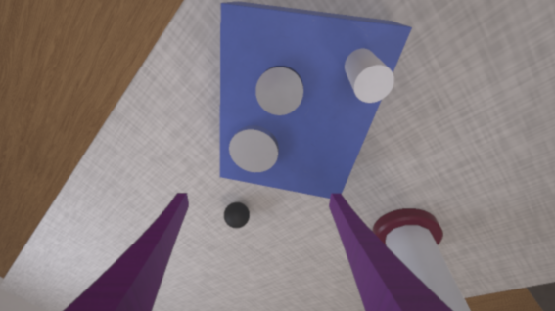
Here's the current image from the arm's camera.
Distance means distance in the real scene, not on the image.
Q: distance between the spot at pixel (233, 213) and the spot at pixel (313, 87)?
roughly 8.9 in
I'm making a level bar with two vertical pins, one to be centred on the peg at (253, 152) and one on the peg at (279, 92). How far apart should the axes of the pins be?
roughly 2.7 in
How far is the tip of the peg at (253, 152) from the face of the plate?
roughly 0.4 in
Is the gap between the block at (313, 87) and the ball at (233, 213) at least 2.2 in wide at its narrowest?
yes
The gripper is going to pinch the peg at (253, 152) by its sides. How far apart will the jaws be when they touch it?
roughly 2.1 in
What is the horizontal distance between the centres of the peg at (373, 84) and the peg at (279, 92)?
roughly 2.7 in
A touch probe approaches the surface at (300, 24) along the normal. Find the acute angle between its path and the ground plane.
roughly 90 degrees
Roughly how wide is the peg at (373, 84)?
roughly 0.9 in
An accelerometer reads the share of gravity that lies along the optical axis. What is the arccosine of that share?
roughly 32 degrees
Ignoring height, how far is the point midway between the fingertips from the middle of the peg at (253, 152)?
roughly 1.9 in
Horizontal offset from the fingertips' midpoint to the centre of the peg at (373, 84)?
roughly 3.1 in
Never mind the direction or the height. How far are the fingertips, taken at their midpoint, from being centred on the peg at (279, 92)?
roughly 0.9 in
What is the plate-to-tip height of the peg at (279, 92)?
roughly 0.3 in
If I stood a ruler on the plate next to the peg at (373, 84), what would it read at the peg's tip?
roughly 2.3 in
